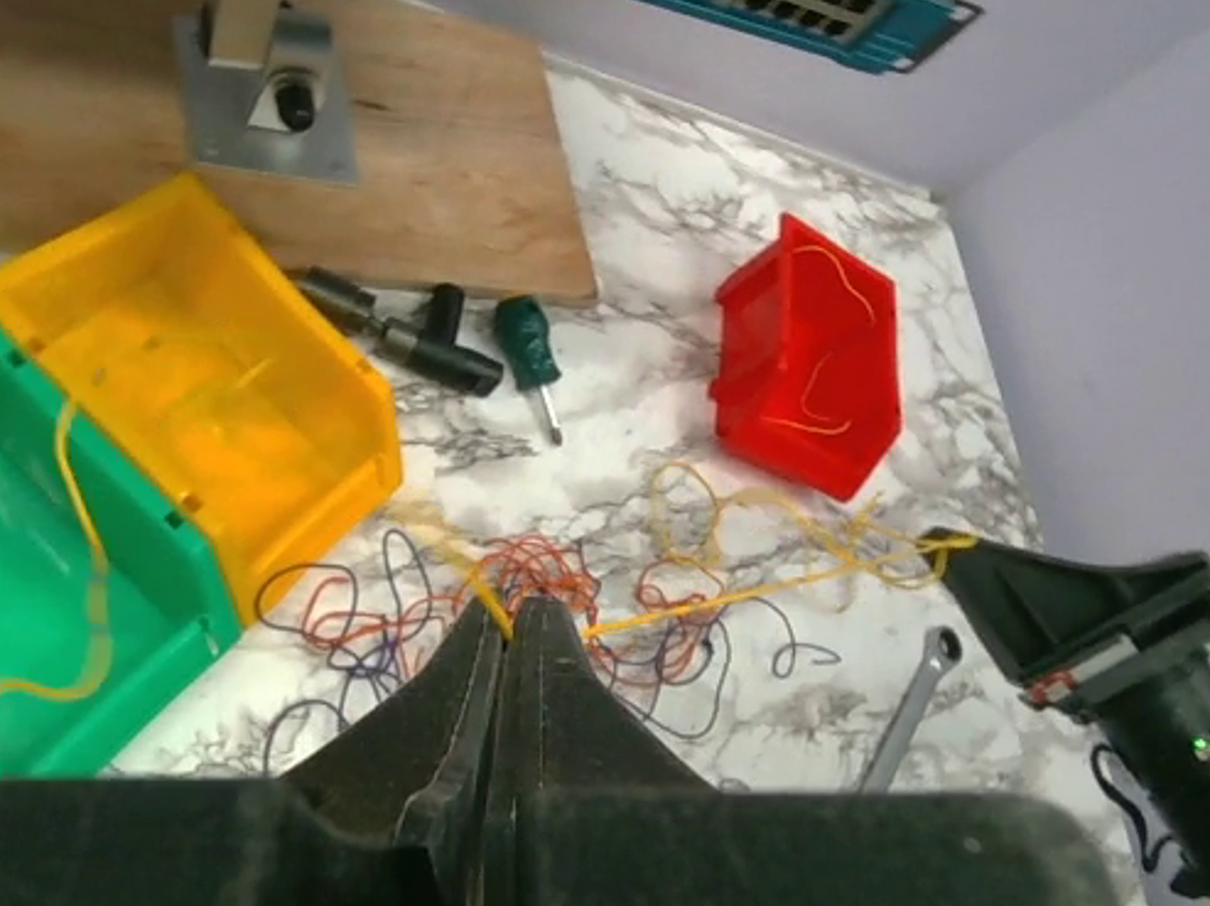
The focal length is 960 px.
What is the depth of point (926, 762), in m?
0.711
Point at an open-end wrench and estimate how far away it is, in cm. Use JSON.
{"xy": [941, 646], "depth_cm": 75.4}
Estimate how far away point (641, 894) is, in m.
0.031
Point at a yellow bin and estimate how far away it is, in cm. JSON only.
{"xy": [155, 313], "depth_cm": 49.9}
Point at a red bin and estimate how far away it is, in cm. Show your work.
Location: (806, 394)
Edges: (722, 308), (902, 424)
Span in pixels = √((902 − 722)² + (424 − 308)²) = 214 px
Physical span ≈ 15.9 cm
Distance from the camera = focal length × physical span ÷ span in pixels = 960 × 15.9 ÷ 214 = 71.3 cm
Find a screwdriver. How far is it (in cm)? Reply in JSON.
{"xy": [521, 327], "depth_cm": 59.9}
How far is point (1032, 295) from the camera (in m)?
0.950
